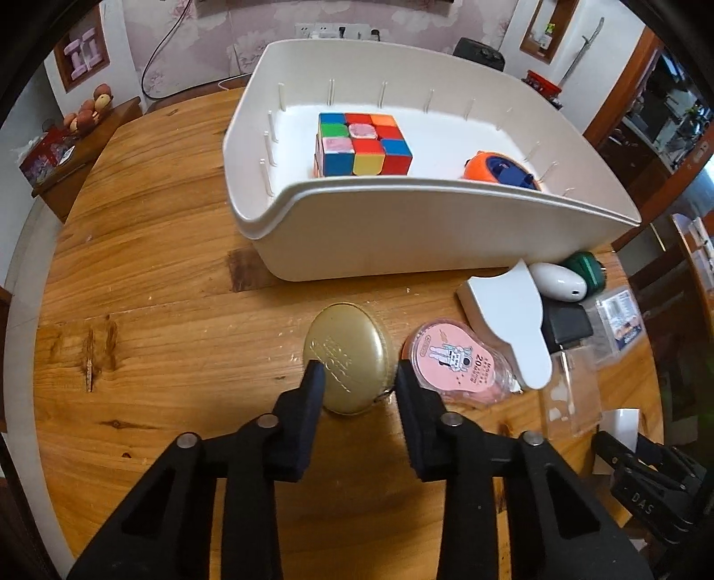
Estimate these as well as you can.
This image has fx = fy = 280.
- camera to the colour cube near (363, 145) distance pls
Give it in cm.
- 14.4 cm
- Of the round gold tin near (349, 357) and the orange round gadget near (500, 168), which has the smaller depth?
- The round gold tin
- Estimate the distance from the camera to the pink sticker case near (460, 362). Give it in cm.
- 13.9 cm
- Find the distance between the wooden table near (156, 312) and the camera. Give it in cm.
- 14.4 cm
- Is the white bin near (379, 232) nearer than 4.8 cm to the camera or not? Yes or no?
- No
